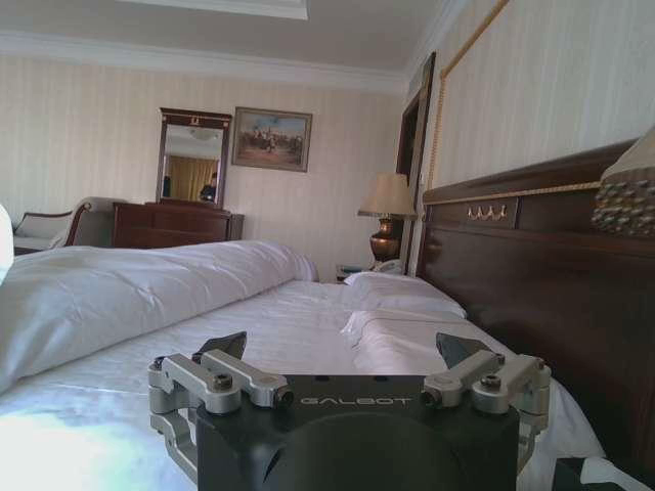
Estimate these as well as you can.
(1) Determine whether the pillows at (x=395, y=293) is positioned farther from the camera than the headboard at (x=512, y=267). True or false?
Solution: true
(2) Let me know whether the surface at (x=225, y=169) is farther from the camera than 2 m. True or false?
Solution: true
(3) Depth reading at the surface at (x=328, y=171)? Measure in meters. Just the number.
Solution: 4.18
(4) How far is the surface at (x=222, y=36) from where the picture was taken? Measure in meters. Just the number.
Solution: 3.64
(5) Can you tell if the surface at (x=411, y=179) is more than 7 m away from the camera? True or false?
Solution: false
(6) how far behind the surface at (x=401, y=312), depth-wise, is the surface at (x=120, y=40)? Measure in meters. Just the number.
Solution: 2.63
